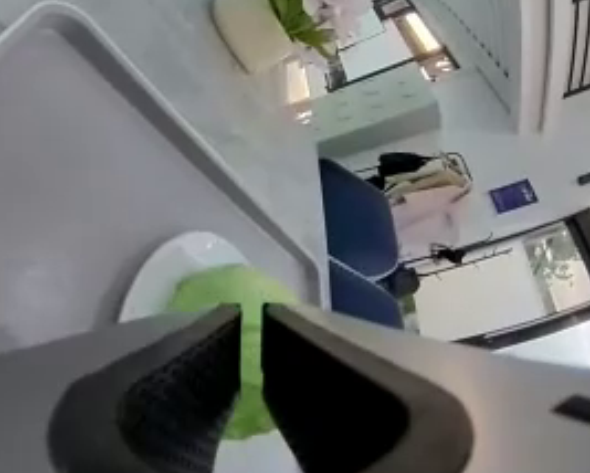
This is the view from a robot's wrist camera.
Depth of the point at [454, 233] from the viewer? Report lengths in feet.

Measured from the camera, the point at [454, 233] is 10.0 feet away.

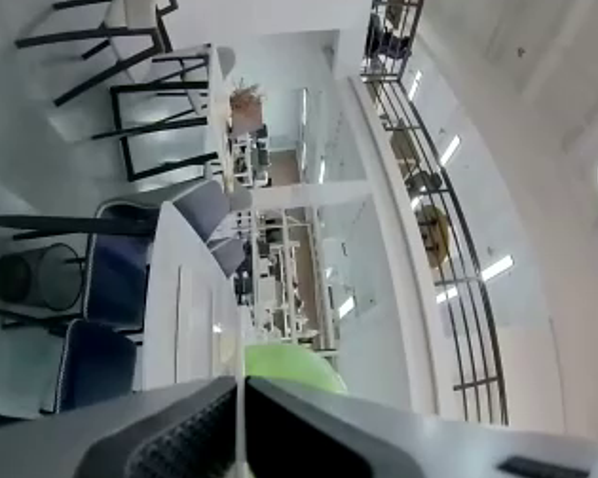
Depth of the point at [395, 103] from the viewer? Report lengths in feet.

Measured from the camera, the point at [395, 103] is 16.9 feet away.

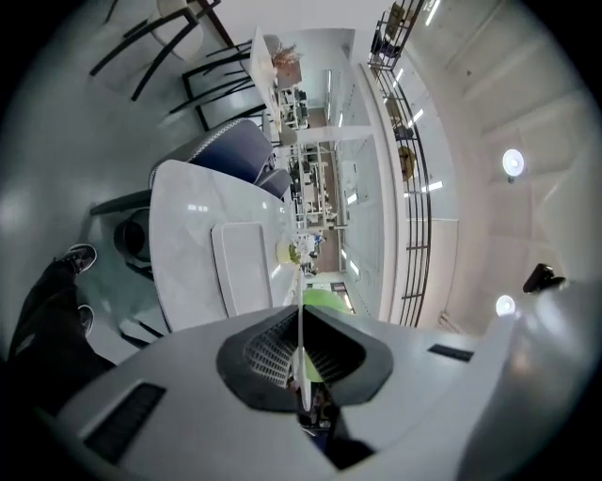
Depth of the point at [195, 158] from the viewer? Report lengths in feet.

Measured from the camera, the point at [195, 158] is 0.9 feet away.

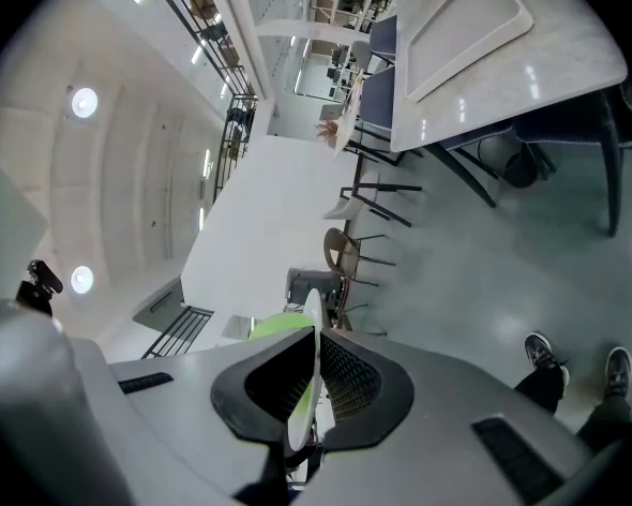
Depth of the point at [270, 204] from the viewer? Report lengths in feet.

Measured from the camera, the point at [270, 204] is 9.2 feet away.

